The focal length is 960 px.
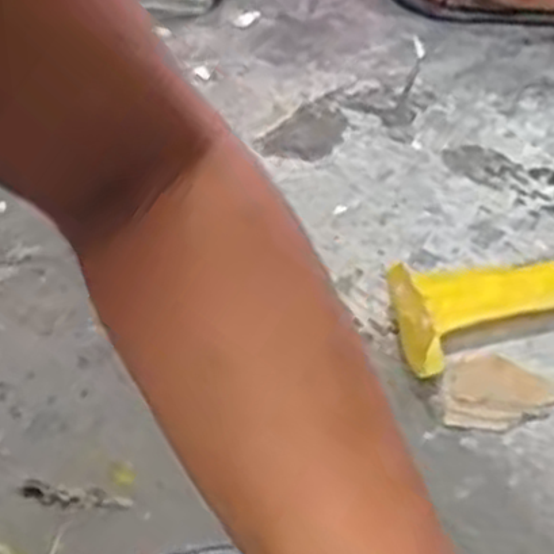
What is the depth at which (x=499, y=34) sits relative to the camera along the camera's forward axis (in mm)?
1361

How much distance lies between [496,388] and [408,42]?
2.047 feet

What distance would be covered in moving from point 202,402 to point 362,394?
5.1cm

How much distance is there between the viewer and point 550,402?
0.851 metres

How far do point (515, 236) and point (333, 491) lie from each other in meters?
0.785

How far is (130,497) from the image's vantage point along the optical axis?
75.8 cm

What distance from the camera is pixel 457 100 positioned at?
1.237 m

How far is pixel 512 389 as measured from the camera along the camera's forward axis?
863mm

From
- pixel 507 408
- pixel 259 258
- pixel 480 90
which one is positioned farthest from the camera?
pixel 480 90

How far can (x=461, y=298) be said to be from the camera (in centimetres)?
90.8

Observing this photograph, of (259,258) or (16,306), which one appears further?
(16,306)

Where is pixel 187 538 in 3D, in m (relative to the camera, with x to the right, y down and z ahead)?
(-0.069, 0.202, 0.732)

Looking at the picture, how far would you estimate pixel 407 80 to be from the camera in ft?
4.131

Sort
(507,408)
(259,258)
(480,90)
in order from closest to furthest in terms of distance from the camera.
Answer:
(259,258) < (507,408) < (480,90)

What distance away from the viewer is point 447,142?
3.794 ft

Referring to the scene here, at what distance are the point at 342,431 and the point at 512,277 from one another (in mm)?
690

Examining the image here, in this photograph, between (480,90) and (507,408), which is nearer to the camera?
(507,408)

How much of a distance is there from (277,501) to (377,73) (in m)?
1.036

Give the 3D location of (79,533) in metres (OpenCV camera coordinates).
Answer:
(-0.153, 0.198, 0.726)

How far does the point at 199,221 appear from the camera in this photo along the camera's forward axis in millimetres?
307

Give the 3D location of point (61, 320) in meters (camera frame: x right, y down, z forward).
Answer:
(-0.204, 0.041, 0.893)

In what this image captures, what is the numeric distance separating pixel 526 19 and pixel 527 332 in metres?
0.645
